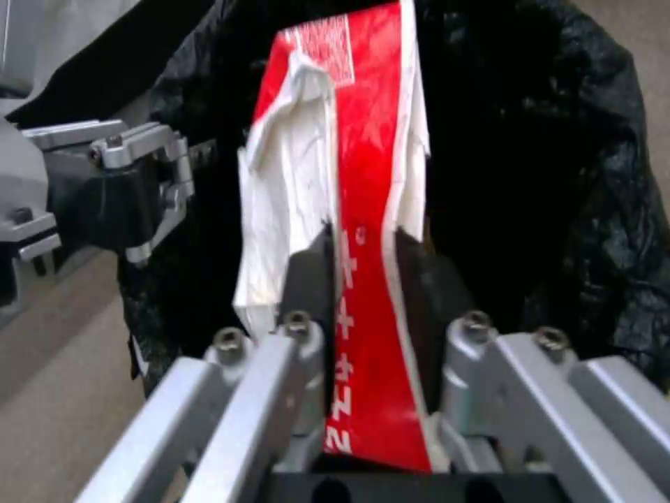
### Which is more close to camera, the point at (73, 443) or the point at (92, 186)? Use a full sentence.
Measured from the camera, the closer of the point at (73, 443) and the point at (92, 186) is the point at (92, 186).

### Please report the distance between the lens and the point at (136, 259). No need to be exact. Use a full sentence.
The point at (136, 259) lies at roughly 6 inches from the camera.

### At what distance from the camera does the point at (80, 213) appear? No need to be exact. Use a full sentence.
From the viewpoint of this photo, the point at (80, 213) is 6 inches away.

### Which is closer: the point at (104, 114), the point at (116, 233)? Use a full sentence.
Of the point at (104, 114) and the point at (116, 233), the shallower in depth is the point at (116, 233).

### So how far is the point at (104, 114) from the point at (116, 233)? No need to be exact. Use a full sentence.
The 3D distance between the point at (104, 114) and the point at (116, 233) comes to 19 inches.

